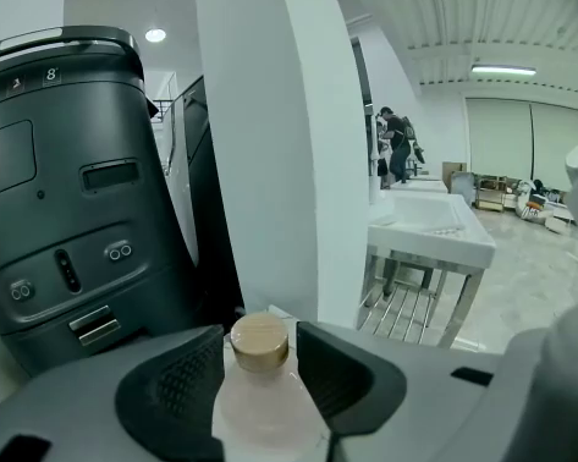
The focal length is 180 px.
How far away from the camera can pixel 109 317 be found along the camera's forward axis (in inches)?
10.51

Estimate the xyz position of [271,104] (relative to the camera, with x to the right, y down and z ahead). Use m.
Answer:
(-0.018, -0.176, 0.228)

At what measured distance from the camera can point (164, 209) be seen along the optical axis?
0.399m

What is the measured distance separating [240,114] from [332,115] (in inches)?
5.91

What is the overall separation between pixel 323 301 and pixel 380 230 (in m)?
0.261

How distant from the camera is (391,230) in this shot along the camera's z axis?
1.443ft

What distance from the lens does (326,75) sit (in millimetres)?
225

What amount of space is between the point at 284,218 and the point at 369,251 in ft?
1.017

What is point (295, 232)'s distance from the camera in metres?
0.275

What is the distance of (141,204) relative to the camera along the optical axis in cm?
33.2

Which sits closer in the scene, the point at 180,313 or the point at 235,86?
the point at 235,86

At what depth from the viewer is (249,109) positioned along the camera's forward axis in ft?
0.842

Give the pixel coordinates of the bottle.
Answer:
[264,411]

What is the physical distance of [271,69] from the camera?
0.206 metres

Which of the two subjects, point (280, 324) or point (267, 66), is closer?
point (280, 324)

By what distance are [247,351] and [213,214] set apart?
2.055 ft

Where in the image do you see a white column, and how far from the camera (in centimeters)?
(268,113), 23.7 centimeters

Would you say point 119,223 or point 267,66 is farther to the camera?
point 119,223

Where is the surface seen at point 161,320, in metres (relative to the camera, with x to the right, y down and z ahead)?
(-0.321, 0.235, 0.374)

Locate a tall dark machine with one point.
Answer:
(66, 198)
